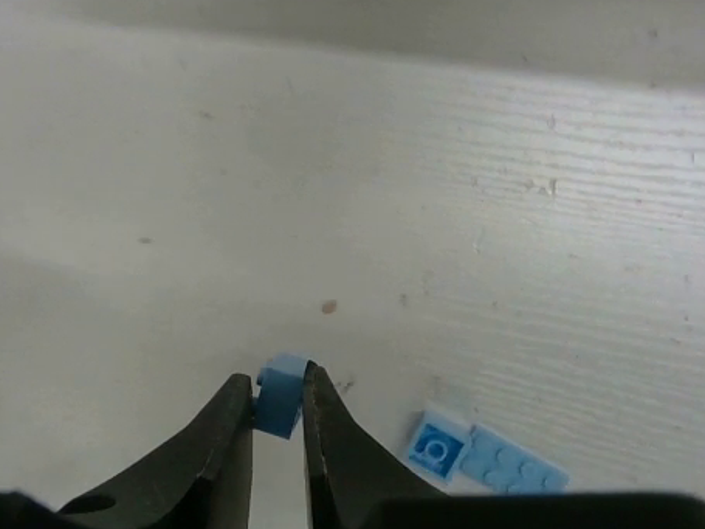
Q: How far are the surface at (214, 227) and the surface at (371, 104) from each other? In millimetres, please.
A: roughly 66 millimetres
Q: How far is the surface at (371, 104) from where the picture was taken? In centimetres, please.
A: I'd estimate 20 centimetres.
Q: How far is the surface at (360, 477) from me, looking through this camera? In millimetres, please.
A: About 82 millimetres.
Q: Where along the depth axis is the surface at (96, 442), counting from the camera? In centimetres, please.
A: Maybe 22 centimetres.
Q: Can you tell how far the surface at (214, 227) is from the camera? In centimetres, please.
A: Around 21 centimetres.
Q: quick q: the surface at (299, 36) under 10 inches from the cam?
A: Yes
